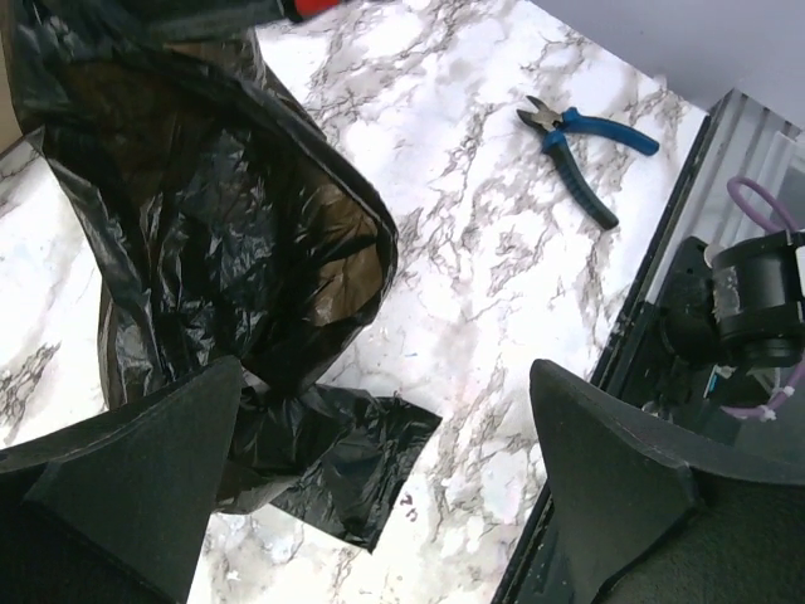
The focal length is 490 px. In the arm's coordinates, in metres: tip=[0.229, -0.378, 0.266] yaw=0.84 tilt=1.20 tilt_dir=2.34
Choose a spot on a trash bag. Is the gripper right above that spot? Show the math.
Trash bag: pixel (242, 244)
Going straight down, the gripper lands at: (336, 432)
Gap right in the image ≈ -0.052 m
Gap up in the image ≈ 0.053 m
Image right, in the arm's axes = (cos(yaw), sin(yaw)) = (cos(0.84), sin(0.84)) = (0.667, 0.745)
Image up, in the arm's axes = (-sin(yaw), cos(yaw)) = (-0.745, 0.667)
Move = gap right * image right + gap up * image up = -0.052 * (0.667, 0.745) + 0.053 * (-0.745, 0.667) = (-0.074, -0.003) m
Goal = tip + move = (0.229, -0.378) + (-0.074, -0.003) = (0.155, -0.381) m
Distance to move = sqrt((-0.074)^2 + (-0.003)^2) = 0.074 m
Lined up (within 0.02 m)? 0.074 >= 0.02, so no
